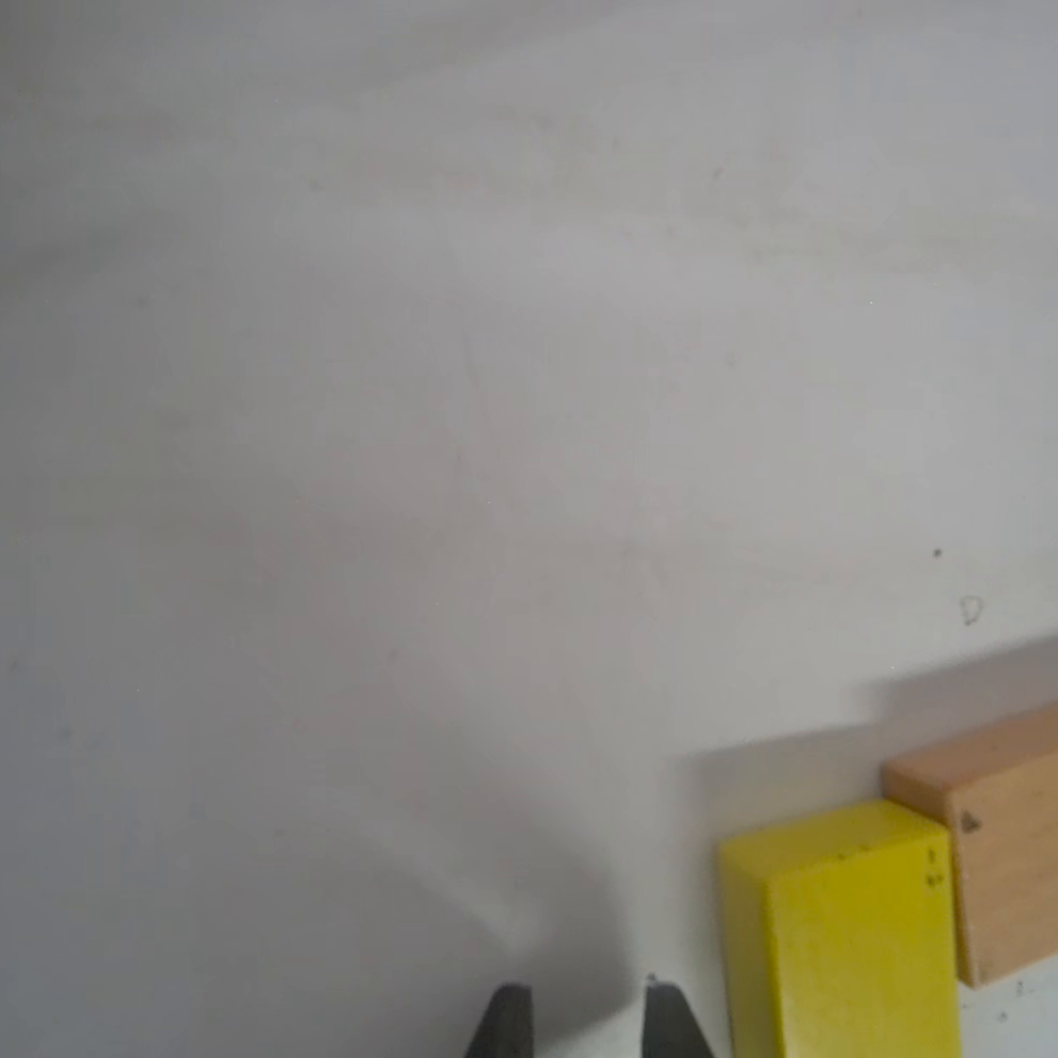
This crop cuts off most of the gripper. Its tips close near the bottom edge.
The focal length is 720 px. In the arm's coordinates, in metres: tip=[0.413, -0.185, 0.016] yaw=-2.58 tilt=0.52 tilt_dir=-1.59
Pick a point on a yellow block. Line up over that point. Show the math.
Yellow block: pixel (837, 887)
Where the gripper would land: (579, 1010)
Gap right in the picture: about 0.030 m
Gap up in the picture: about 0.019 m
Picture right, in the arm's axes = (cos(yaw), sin(yaw)) = (cos(-2.58), sin(-2.58)) = (-0.846, -0.533)
Picture up, in the arm's axes = (-sin(yaw), cos(yaw)) = (0.533, -0.846)
Move = gap right * picture right + gap up * picture up = 0.030 * (-0.846, -0.533) + 0.019 * (0.533, -0.846) = (-0.015, -0.032) m
New position = tip + move = (0.413, -0.185) + (-0.015, -0.032) = (0.398, -0.217) m
Length of the move = sqrt((-0.015)^2 + (-0.032)^2) = 0.035 m
Lined up before moving (within 0.02 m)? 0.035 >= 0.02, so no
